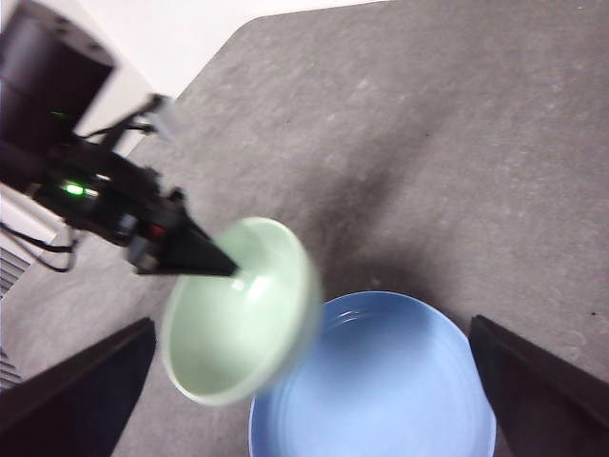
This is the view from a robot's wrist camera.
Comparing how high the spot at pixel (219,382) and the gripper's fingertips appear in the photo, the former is lower.
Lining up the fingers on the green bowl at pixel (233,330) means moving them 66 mm to the left and 139 mm down.
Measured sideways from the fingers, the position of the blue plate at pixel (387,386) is 62 mm to the right.
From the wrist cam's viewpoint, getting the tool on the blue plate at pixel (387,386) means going down.
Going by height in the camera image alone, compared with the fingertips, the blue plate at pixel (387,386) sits lower.
